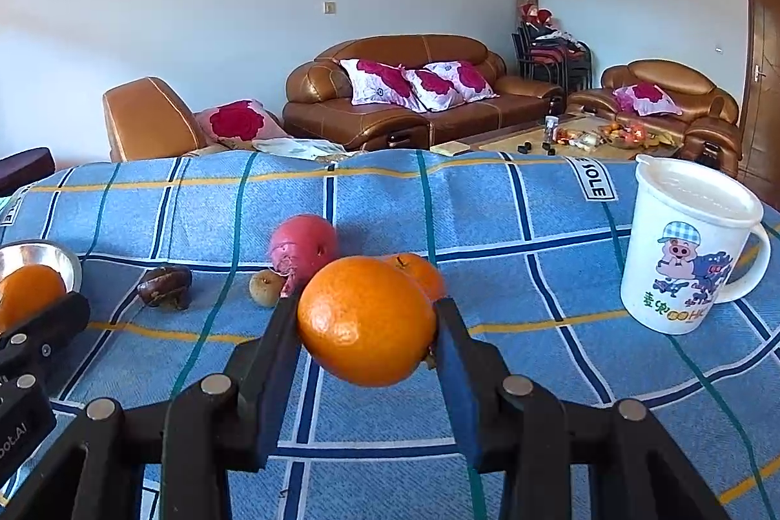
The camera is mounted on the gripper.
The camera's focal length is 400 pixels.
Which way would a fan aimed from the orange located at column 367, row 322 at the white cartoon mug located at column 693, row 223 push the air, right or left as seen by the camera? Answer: Right
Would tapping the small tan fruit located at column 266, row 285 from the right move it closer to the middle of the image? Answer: No
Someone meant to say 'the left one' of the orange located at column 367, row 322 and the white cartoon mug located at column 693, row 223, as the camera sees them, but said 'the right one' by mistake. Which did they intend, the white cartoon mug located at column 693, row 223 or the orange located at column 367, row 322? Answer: The orange
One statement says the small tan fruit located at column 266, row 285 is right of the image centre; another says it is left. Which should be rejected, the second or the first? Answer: The first
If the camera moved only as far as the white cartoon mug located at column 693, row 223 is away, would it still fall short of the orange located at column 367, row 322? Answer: No
